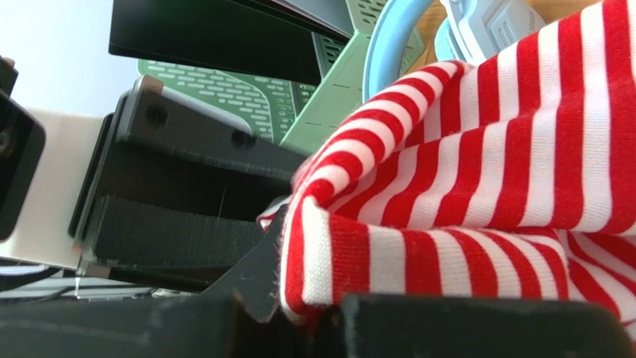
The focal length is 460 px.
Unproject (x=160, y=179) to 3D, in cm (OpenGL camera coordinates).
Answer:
(-5.7, 0.0, -16.4)

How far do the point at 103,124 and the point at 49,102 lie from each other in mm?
689

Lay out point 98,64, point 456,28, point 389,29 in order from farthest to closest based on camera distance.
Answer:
point 98,64
point 389,29
point 456,28

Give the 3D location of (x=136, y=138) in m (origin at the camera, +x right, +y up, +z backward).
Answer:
(-0.063, 0.014, -0.155)

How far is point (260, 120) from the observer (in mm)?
727

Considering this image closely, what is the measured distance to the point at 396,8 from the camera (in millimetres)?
434

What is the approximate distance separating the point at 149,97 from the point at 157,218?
0.04m

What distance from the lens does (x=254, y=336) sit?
0.150ft

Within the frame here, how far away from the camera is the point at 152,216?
0.15m

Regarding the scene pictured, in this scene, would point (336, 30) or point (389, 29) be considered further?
point (336, 30)

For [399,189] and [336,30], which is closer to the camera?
[399,189]

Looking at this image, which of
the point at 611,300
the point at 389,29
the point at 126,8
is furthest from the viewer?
the point at 126,8

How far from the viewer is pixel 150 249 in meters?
0.15

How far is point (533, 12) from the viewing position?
340 millimetres

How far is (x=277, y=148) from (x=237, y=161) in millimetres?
16

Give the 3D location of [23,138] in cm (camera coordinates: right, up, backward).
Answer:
(-9.7, 1.3, -14.7)

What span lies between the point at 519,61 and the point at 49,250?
0.16m

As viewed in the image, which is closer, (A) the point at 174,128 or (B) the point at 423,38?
(A) the point at 174,128

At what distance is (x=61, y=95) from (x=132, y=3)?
0.34 m

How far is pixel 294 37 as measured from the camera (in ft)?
1.82

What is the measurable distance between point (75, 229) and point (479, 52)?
10.71 inches

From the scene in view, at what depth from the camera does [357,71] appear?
52.4 centimetres

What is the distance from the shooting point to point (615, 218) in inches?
3.54
